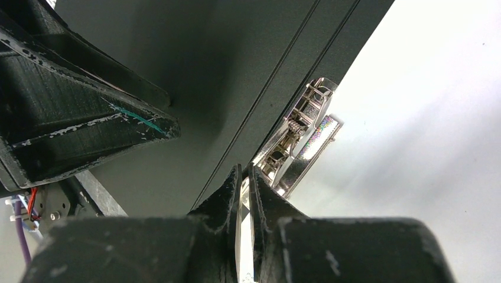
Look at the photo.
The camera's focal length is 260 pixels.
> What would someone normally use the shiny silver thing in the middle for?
Holding papers together
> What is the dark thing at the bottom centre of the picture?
It is the pair of black fingers of the gripper.
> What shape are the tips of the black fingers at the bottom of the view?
Narrow and pointed
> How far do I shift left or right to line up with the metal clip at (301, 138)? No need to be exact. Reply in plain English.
Best guess: 0.03 m to the right.
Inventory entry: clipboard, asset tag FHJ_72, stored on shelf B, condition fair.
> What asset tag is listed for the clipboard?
The clipboard's asset tag is FHJ_72.
